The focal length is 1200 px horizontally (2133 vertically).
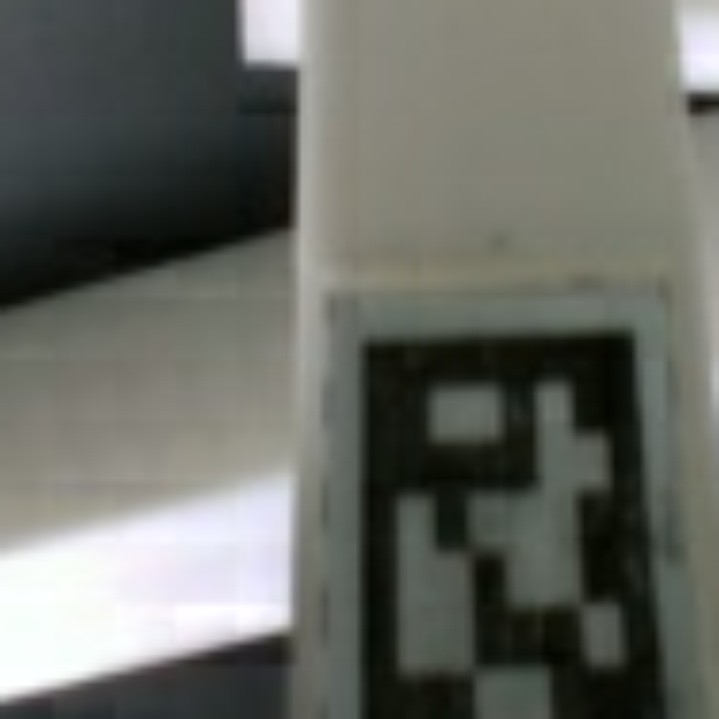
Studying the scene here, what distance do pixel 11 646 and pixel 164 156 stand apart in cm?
5.0

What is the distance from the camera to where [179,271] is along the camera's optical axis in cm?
20.1

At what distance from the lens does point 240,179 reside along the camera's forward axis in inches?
7.66

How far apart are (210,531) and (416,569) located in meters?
0.112

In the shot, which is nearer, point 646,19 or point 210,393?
point 646,19

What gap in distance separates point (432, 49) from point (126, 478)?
0.110 meters

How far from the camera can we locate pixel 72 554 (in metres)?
0.187

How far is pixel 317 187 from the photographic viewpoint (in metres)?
0.085

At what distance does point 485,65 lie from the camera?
0.087 metres

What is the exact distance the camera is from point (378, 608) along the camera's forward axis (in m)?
0.075

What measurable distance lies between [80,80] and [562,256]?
121mm

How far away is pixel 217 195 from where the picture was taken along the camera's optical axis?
0.643 ft

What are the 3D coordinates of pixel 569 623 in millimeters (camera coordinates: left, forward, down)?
(-13, 74, 9)

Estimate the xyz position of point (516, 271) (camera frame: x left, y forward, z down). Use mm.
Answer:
(-11, 82, -3)

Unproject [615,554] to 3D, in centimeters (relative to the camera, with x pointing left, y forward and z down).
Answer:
(-1.6, 7.5, 0.7)

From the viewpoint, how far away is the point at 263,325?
0.632 feet

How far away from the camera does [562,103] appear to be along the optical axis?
0.281 feet
